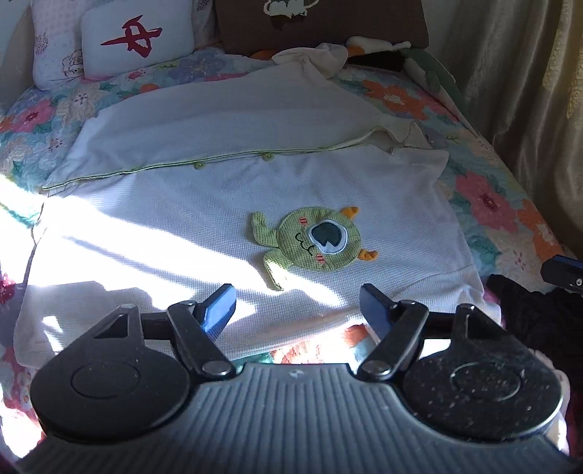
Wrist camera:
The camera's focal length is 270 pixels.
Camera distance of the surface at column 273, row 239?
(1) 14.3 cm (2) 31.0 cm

2

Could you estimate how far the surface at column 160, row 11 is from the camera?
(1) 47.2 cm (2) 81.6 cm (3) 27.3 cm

1

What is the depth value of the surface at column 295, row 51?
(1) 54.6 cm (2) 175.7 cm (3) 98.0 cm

1

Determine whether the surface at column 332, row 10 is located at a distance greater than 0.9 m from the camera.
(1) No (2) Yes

1

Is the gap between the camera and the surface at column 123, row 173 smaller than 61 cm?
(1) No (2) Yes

2

